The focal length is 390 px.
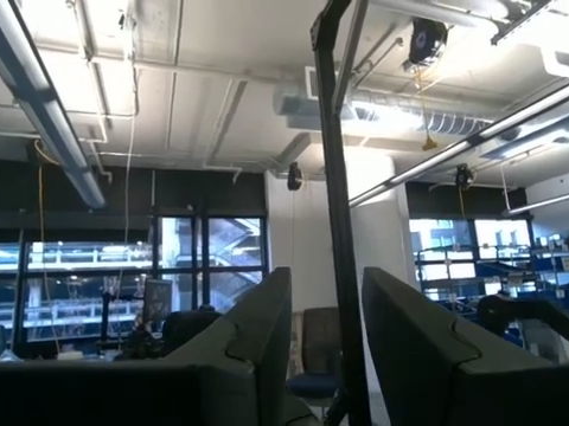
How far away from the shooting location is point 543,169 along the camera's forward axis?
195.91 inches

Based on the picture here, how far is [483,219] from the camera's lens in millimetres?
5225

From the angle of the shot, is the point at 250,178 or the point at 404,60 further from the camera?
the point at 250,178

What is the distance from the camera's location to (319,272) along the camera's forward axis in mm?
4715

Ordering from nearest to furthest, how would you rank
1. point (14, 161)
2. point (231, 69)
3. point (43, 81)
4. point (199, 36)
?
point (43, 81), point (199, 36), point (231, 69), point (14, 161)

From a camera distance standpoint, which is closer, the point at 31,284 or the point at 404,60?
the point at 404,60

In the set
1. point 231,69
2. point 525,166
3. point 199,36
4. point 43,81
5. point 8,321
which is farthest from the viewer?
point 525,166

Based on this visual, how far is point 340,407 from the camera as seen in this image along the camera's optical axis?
721mm

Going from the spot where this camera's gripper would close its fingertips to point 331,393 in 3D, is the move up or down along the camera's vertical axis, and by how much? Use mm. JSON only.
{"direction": "down", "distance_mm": 1414}

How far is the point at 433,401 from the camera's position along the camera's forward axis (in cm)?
6.4

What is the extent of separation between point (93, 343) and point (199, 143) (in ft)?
7.765

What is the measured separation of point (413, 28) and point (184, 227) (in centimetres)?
326.5

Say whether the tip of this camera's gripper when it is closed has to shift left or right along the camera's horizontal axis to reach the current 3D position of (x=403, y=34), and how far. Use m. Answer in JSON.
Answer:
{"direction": "right", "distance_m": 0.883}

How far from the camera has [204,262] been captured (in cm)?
460.5

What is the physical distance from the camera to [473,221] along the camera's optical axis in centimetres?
519.7

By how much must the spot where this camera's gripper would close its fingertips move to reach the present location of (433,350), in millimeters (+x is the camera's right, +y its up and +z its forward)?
(11, -3, -45)

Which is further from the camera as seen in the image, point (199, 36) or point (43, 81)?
point (199, 36)

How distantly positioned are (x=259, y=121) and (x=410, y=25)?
173.2cm

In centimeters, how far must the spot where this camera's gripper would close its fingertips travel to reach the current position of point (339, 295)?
68.4

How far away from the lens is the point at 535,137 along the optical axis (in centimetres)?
363.5

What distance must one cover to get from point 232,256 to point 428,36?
10.501ft

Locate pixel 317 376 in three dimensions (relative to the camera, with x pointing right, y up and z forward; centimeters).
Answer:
(28.7, -144.2, 334.0)

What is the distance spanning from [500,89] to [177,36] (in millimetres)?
2850

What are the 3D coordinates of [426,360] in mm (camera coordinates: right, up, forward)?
(25, -26, 67)

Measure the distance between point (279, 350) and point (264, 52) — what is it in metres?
3.134

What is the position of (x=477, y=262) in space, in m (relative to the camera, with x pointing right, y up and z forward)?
(2.534, -0.647, 4.935)

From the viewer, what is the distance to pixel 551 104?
2461 millimetres
